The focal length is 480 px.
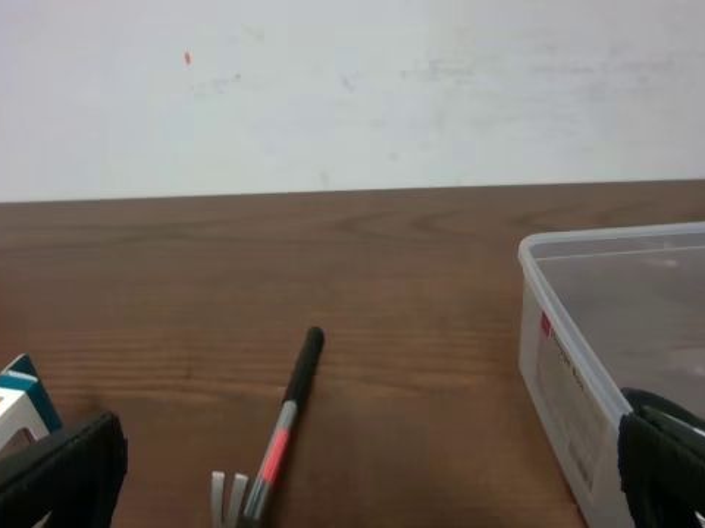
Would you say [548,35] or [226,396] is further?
[548,35]

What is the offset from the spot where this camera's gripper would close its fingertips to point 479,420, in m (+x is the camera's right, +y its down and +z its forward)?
(0.077, 0.067, 0.208)

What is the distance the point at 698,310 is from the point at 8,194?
77.7 cm

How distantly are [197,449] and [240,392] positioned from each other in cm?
4.9

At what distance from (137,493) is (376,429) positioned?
230mm

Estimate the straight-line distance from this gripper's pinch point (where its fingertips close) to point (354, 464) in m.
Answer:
0.207

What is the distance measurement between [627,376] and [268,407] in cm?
25.2

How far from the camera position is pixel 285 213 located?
1.879 feet

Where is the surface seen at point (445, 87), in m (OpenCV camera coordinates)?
(0.105, -0.199, 0.530)

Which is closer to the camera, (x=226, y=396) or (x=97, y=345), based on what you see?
(x=226, y=396)

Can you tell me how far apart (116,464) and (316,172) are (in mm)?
530

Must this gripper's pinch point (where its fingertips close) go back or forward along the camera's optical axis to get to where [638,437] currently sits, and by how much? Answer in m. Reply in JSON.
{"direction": "back", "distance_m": 0.019}

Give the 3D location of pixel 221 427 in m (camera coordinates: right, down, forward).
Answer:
(-0.085, 0.107, 0.316)

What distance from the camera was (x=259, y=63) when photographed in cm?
53.1

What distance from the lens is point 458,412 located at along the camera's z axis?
309 millimetres

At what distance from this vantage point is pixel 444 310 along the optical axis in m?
0.398

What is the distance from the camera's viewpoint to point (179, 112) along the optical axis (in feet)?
1.861

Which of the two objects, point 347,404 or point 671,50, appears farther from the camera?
point 671,50

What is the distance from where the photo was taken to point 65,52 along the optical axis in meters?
0.542

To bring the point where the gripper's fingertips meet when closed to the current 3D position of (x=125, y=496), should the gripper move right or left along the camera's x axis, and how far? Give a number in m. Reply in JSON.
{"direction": "left", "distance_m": 0.045}

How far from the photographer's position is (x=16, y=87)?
56.7 cm

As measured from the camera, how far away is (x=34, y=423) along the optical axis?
0.260 metres

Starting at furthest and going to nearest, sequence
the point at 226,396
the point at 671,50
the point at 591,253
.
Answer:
the point at 671,50, the point at 226,396, the point at 591,253

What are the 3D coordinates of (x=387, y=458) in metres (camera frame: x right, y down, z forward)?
(0.021, 0.117, 0.285)

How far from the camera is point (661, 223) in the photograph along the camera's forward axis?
48.9 centimetres

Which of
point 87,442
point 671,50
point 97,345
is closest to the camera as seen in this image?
point 87,442

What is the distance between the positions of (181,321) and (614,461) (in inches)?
15.13
